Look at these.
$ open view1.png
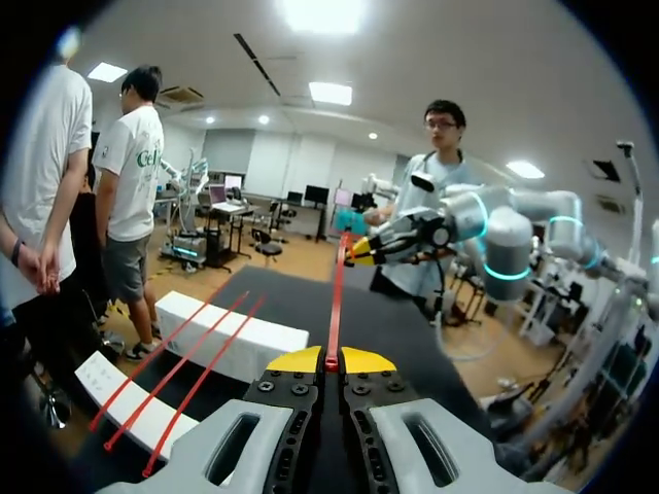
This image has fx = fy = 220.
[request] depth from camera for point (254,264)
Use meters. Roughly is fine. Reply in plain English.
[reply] The depth at point (254,264) is 2.8 m.
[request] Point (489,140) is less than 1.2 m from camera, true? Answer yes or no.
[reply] No.
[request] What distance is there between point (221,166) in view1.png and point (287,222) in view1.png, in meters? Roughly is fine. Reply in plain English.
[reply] Point (287,222) in view1.png lies at a distance from point (221,166) in view1.png of about 2.3 m.
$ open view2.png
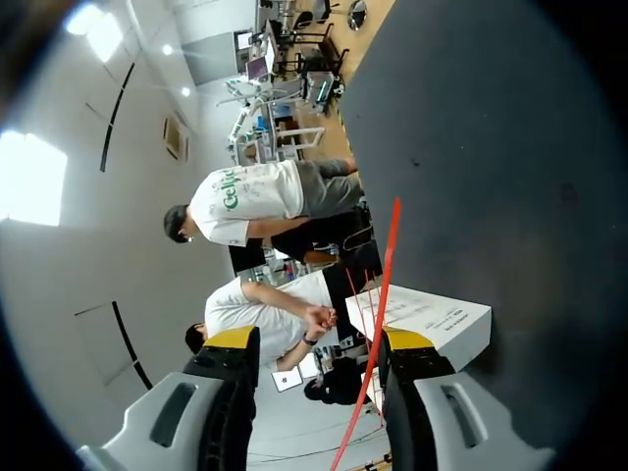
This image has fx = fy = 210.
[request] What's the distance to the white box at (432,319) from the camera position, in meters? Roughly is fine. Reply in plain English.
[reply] From where the picture was taken, the white box at (432,319) is about 0.2 m away.
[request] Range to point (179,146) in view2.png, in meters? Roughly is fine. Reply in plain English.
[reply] Point (179,146) in view2.png lies at roughly 3.1 m from the camera.
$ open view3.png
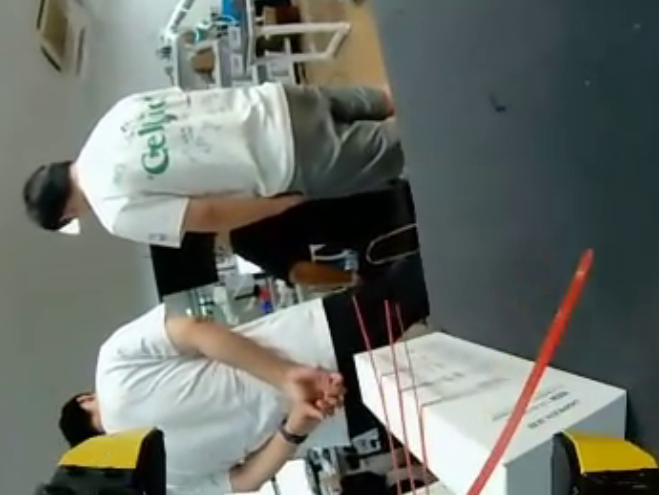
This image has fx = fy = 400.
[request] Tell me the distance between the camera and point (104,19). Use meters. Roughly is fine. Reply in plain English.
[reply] The camera sees point (104,19) at a depth of 3.7 m.
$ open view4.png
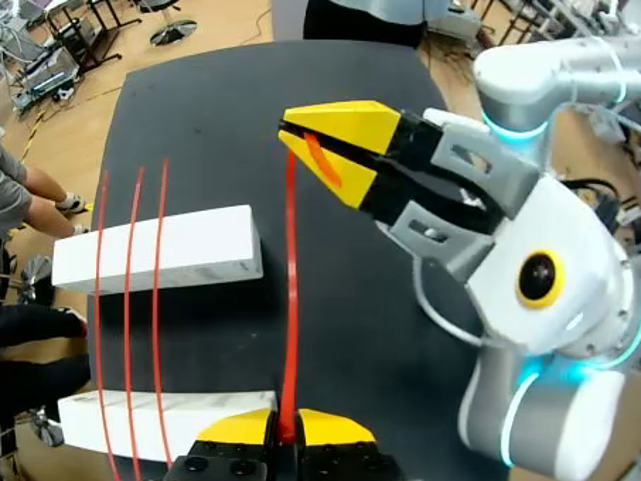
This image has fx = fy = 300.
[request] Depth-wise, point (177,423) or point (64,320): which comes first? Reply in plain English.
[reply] Between point (177,423) and point (64,320), the one more in the foreground is point (177,423).
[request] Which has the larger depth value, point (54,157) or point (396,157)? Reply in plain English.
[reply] Comparing point (54,157) with point (396,157), the object at greater depth is point (54,157).
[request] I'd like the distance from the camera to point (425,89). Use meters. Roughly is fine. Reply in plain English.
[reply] Point (425,89) lies at roughly 0.6 m from the camera.
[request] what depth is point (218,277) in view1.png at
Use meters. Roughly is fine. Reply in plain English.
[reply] The camera is separated from point (218,277) in view1.png by 2.2 m.
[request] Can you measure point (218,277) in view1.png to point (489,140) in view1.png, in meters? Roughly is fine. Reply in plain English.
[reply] As the crow flies, point (218,277) in view1.png to point (489,140) in view1.png is 4.2 m.
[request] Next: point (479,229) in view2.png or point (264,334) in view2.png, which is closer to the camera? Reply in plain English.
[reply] For point (479,229) in view2.png versus point (264,334) in view2.png, closer to the camera is point (479,229) in view2.png.
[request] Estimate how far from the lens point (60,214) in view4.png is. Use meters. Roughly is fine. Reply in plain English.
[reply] From where the picture was taken, point (60,214) in view4.png is about 0.9 m away.
